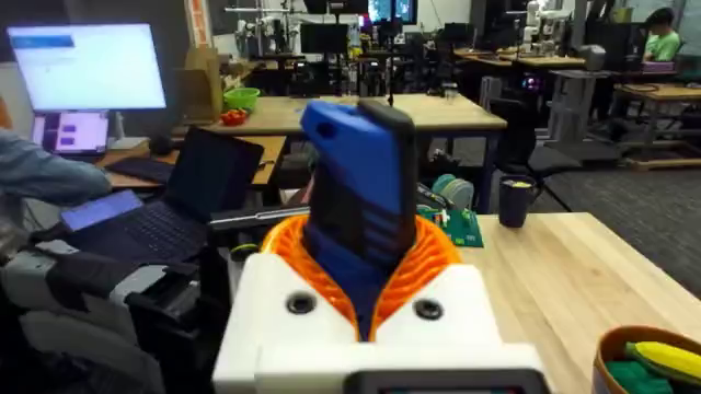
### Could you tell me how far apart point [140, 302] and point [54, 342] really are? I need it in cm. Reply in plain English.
A string stretched from point [140, 302] to point [54, 342] would measure 19 centimeters.

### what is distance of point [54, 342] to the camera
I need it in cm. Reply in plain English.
The depth of point [54, 342] is 42 centimeters.

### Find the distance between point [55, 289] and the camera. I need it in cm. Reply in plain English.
Point [55, 289] appears at a camera distance of 36 centimeters.

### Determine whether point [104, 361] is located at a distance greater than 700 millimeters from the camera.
No

